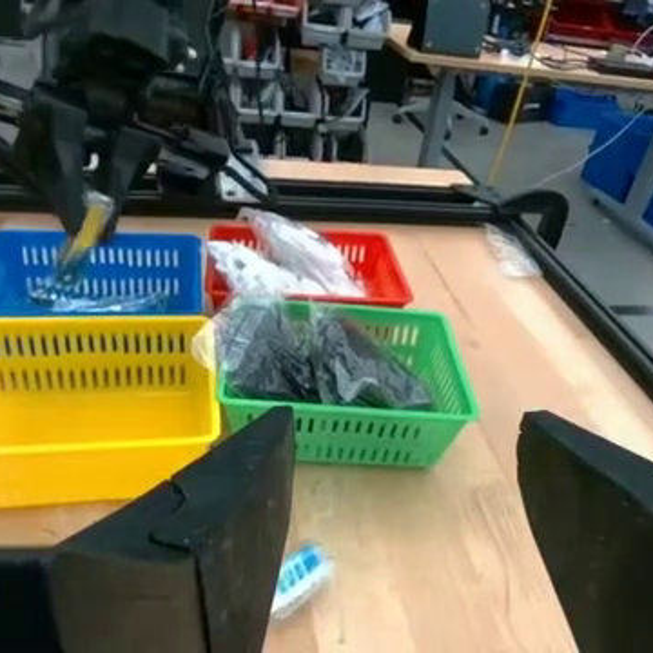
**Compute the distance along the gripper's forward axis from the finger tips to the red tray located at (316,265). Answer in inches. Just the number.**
13.4

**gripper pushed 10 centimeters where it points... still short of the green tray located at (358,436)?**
yes

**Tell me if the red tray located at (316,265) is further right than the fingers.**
no

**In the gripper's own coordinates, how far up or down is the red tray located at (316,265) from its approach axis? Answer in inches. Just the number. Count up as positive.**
-2.2

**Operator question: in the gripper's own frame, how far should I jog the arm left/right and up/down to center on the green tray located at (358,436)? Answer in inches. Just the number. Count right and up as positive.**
(-0.1, -4.9)

